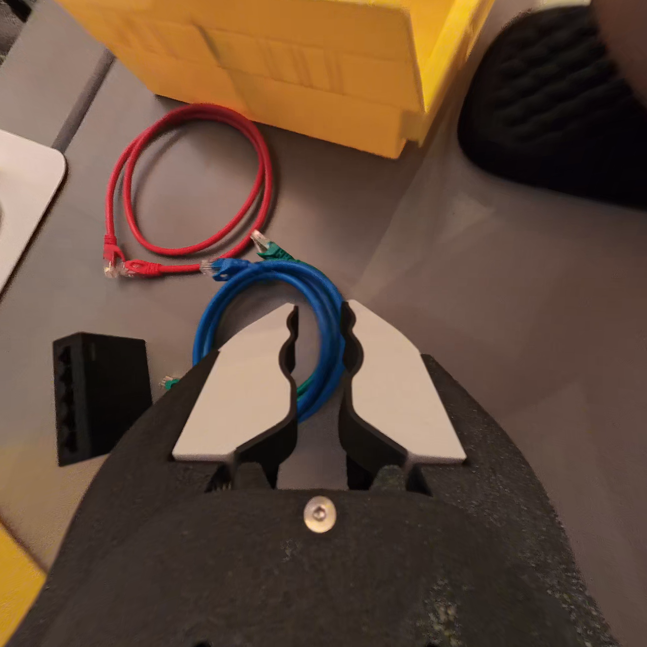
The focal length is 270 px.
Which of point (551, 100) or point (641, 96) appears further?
point (551, 100)

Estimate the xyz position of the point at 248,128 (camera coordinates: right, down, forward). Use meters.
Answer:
(-0.065, -0.168, 0.234)

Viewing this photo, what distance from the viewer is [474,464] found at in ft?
0.203

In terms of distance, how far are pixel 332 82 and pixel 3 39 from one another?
2.835m

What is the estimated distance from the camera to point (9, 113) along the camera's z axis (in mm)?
321

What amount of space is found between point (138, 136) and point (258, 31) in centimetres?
18.1

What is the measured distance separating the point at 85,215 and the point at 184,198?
11.2cm

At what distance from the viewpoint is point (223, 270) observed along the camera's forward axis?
193 mm

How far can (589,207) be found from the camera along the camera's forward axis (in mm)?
180

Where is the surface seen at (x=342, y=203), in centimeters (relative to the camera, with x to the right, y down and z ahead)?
(1.5, -9.6, 21.7)

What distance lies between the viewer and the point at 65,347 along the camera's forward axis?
0.605ft

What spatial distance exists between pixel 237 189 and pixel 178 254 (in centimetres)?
7.7

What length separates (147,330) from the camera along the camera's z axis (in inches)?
9.26

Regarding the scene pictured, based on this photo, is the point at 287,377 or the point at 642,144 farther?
the point at 642,144

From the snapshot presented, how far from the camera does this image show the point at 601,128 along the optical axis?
16.7cm

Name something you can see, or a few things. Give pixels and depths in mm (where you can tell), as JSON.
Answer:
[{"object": "black switch", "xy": [99, 395], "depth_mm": 183}, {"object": "coiled red cord", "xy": [189, 189]}, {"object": "green cord", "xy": [276, 250]}, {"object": "coiled blue cord", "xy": [266, 275]}]

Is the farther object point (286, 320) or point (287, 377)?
point (286, 320)

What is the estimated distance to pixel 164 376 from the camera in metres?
0.225
